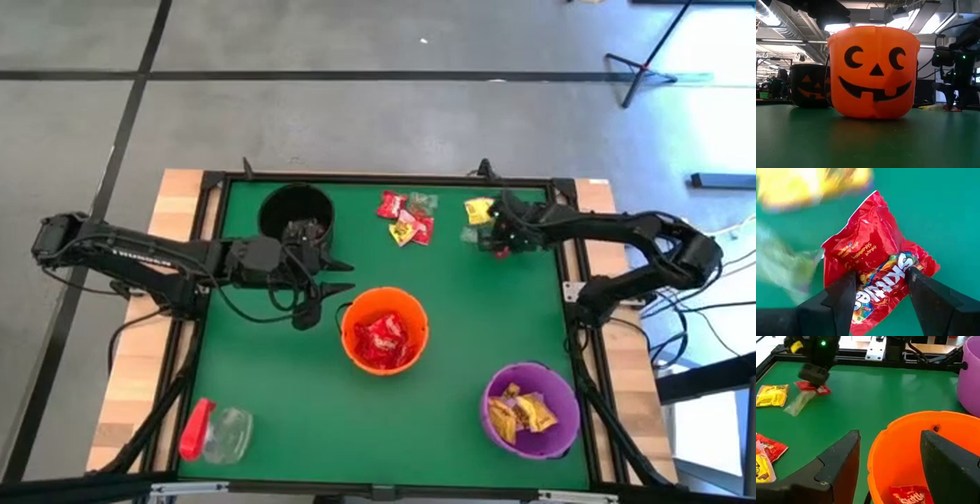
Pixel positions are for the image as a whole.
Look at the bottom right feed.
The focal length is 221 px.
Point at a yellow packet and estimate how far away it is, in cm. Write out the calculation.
Location: (771, 395)
Edges: (756, 396), (787, 396)
Apparent size = 787 - 756 = 31 px
Real size ≈ 7.6 cm
Depth = focal length · real size / apparent size = 221 · 7.6 / 31 = 54.2 cm
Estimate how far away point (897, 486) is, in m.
0.303
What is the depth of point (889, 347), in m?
0.606
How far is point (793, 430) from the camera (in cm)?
44.2
